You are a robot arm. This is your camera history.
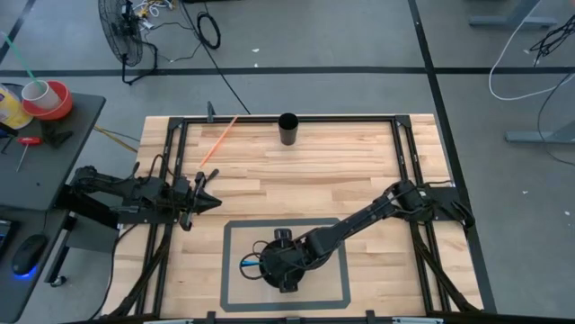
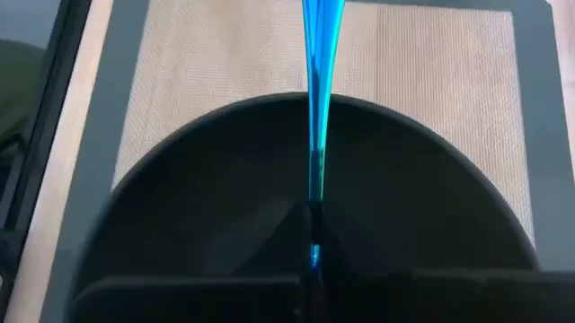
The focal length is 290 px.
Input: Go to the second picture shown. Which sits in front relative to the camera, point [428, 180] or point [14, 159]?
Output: Point [428, 180]
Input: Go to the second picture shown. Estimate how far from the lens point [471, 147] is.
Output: 17.3 cm
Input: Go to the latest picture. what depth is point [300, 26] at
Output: 19.1 cm
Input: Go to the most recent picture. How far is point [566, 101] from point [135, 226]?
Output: 24.7 cm
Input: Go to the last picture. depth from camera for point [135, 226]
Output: 10.3 cm
